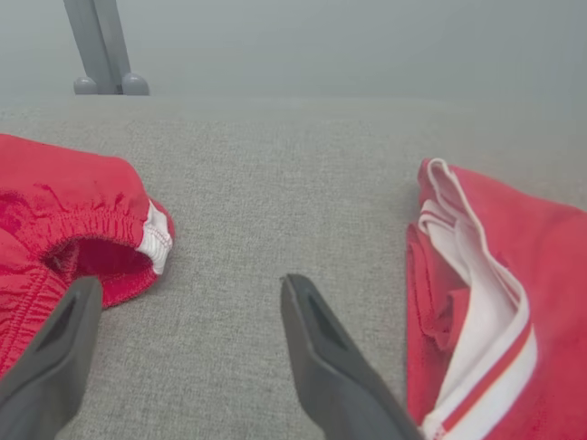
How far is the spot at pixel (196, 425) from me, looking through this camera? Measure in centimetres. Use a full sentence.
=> The spot at pixel (196, 425) has a depth from the camera of 16.6 centimetres.
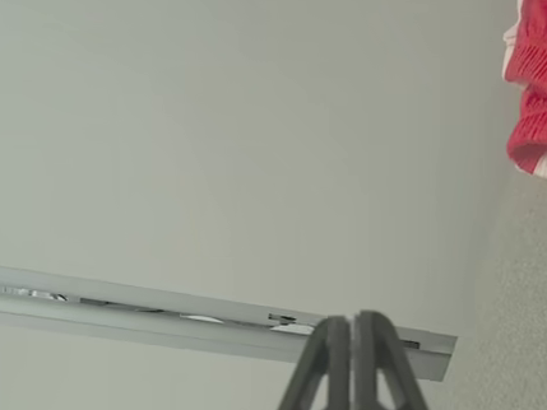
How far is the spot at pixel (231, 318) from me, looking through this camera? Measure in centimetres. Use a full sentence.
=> The spot at pixel (231, 318) has a depth from the camera of 77.3 centimetres.
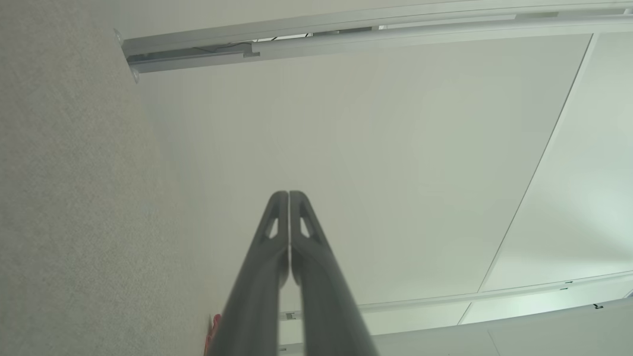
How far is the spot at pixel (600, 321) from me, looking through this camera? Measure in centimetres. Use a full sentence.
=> The spot at pixel (600, 321) has a depth from the camera of 133.3 centimetres.
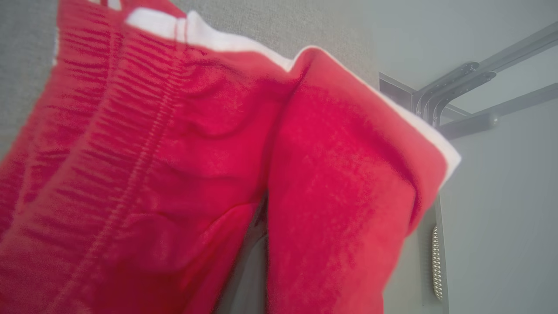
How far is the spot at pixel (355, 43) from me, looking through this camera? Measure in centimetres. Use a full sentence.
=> The spot at pixel (355, 43) has a depth from the camera of 20.6 centimetres.
